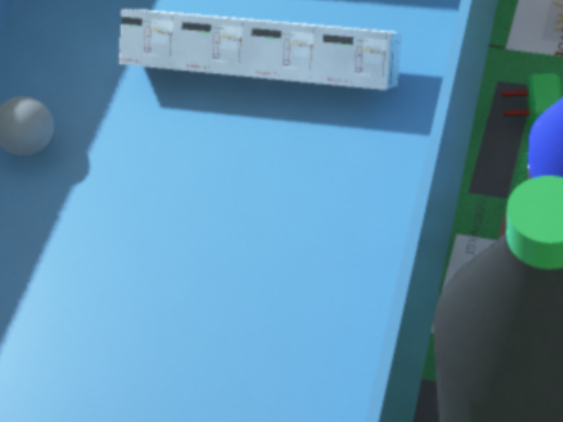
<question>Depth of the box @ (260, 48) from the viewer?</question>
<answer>about 86.6cm</answer>
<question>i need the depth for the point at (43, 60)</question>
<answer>about 95.3cm</answer>
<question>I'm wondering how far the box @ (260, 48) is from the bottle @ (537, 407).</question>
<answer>about 47.0cm</answer>
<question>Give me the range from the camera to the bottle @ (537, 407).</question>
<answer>about 45.3cm</answer>
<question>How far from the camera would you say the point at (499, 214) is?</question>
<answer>about 80.5cm</answer>
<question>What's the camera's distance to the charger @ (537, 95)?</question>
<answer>about 83.2cm</answer>
